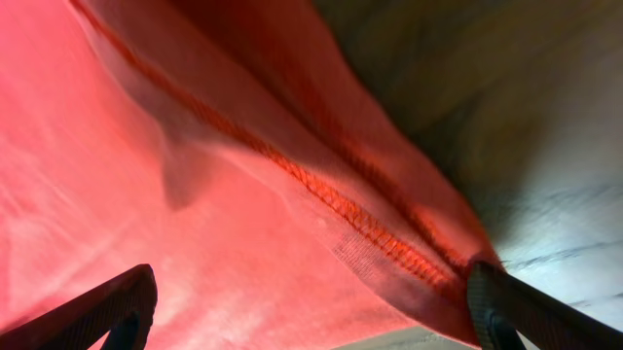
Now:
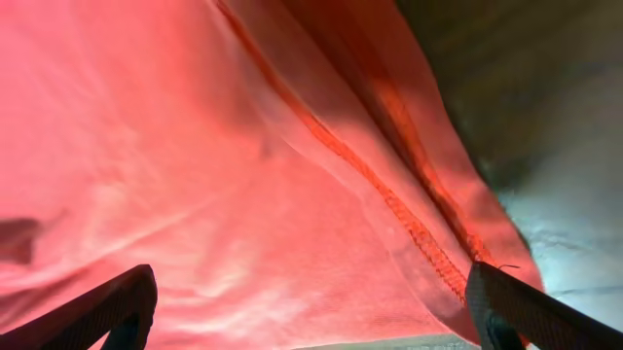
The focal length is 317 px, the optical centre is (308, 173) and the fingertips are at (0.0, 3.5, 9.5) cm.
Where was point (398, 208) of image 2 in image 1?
[322, 191]
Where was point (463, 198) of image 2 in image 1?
[394, 167]
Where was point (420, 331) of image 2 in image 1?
[383, 328]
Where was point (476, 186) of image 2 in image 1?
[404, 150]
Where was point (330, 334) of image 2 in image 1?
[291, 347]
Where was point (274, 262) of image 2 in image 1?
[213, 277]
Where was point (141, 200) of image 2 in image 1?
[62, 231]
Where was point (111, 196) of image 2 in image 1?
[28, 232]
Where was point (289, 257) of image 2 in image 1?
[227, 269]
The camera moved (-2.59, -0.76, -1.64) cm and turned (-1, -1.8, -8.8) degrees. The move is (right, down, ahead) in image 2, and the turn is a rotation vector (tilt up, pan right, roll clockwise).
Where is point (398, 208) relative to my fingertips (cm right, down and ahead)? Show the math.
Same point in image 1: (322, 191)
Lens distortion: small
With the camera's turn undone = (322, 191) rotated by (1, 1.8, 8.8) degrees = (329, 188)
Disparity in x = 329 - 398 = -69 px
Pixels from centre = 329 - 308 = 21 px
Depth = (focal length * move right - pixels from centre * move ahead) / disparity = (317 * (-2.59) - 21 * (-1.64)) / (-69) = (-821.03 - (-34.44)) / (-69) = -786.59 / (-69) = 11.4 cm
Right of the camera = (x - centre x) * depth / focal length = (398 - 308) * 11.4 / 317 = 3.2 cm
Down from the camera = (y - centre y) * depth / focal length = (208 - 173) * 11.4 / 317 = 1.3 cm
Offset = (right, down, depth) - fingertips = (3.2, 1.3, 11.4) - (0.0, 3.5, 9.5) = (3.2, -2.2, 1.9) cm
Between the fingers? no
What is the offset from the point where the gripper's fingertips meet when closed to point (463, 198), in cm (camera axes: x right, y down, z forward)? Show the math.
Same point in image 1: (394, 167)
Lens distortion: small
With the camera's turn undone = (394, 167) rotated by (1, 1.8, 8.8) degrees = (405, 176)
Disparity in x = 405 - 463 = -58 px
Pixels from centre = 405 - 308 = 97 px
Depth = (focal length * move right - pixels from centre * move ahead) / disparity = (317 * (-2.59) - 97 * (-1.64)) / (-58) = (-821.03 - (-159.08)) / (-58) = -661.95 / (-58) = 11.4 cm
Right of the camera = (x - centre x) * depth / focal length = (463 - 308) * 11.4 / 317 = 5.6 cm
Down from the camera = (y - centre y) * depth / focal length = (198 - 173) * 11.4 / 317 = 0.9 cm
Offset = (right, down, depth) - fingertips = (5.6, 0.9, 11.4) - (0.0, 3.5, 9.5) = (5.6, -2.6, 1.9) cm
Between the fingers? no
